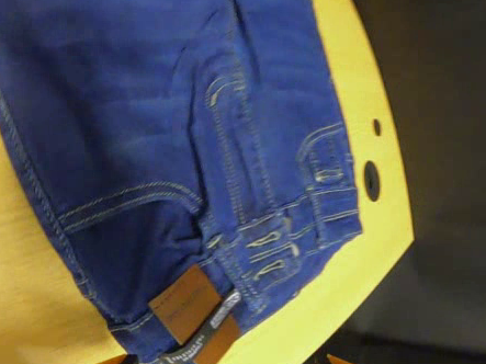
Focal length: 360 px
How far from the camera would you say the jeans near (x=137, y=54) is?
19.0 centimetres.
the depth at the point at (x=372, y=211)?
44.1 centimetres.
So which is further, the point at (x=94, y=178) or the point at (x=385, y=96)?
The point at (x=385, y=96).
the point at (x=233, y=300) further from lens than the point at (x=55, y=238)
Yes.
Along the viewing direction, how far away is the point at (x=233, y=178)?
22.5 centimetres.
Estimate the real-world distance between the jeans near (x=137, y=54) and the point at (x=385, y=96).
48.4 centimetres.
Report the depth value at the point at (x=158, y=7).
20.3 centimetres.
